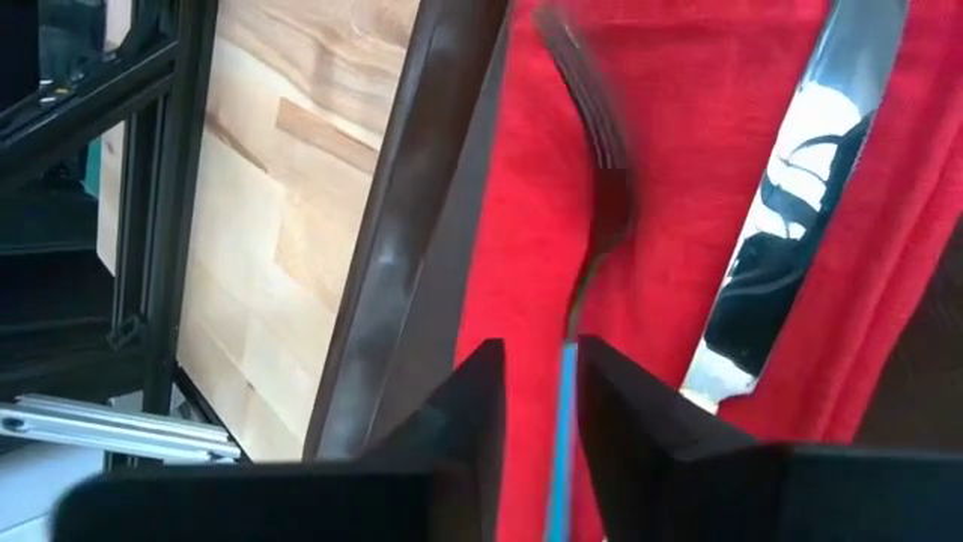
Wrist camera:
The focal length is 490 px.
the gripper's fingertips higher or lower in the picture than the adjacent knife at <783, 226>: lower
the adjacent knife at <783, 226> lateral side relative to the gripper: right
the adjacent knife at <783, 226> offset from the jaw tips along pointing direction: 13 mm
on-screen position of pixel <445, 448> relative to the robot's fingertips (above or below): below
